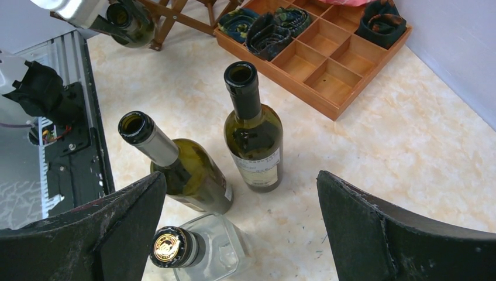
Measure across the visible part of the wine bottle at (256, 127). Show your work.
Actual size ≈ 6.9 cm
Opposite edges: (224, 127), (282, 127)
Apparent size = 282 - 224 = 58 px
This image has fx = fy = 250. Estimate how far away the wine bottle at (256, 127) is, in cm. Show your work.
Distance from the camera = focal length × actual size / apparent size = 250 × 6.9 / 58 = 29.7 cm
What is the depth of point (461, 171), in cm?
43.7
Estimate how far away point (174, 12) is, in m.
0.554
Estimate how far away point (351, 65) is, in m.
0.552
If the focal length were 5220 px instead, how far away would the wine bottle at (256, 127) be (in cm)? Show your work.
Distance from the camera = focal length × actual size / apparent size = 5220 × 6.9 / 58 = 621.0 cm
